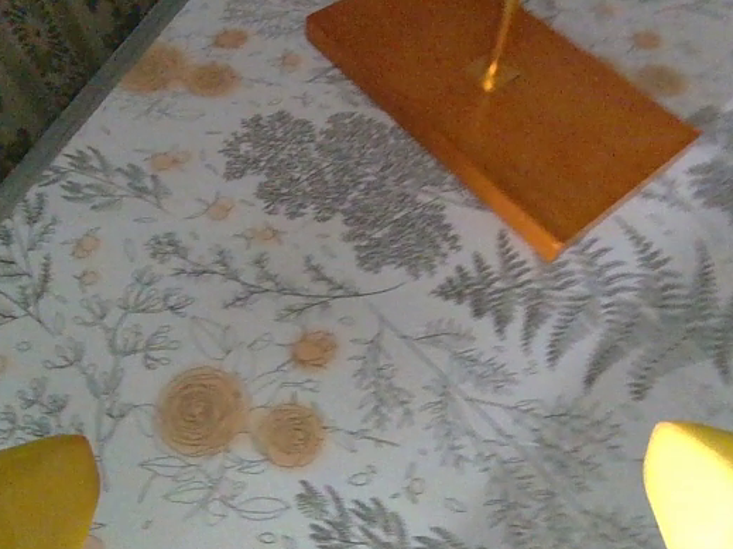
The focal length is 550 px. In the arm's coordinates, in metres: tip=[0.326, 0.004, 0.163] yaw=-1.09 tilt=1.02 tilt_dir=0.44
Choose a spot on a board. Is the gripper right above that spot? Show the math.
Board: at (503, 92)
Going straight down, the gripper lands at: (347, 538)
Gap right in the image ≈ 0.087 m
Gap up in the image ≈ 0.227 m
Image right, in the arm's axes = (cos(yaw), sin(yaw)) = (cos(-1.09), sin(-1.09)) = (0.462, -0.887)
Image up, in the arm's axes = (-sin(yaw), cos(yaw)) = (0.887, 0.462)
Move = gap right × image right + gap up × image up = 0.087 × (0.462, -0.887) + 0.227 × (0.887, 0.462) = (0.242, 0.028) m
Goal = tip + move = (0.326, 0.004) + (0.242, 0.028) = (0.568, 0.032) m
Length of the move = √(0.242² + 0.028²) = 0.244 m
Lined up (within 0.02 m)? 0.244 ≥ 0.02, so no
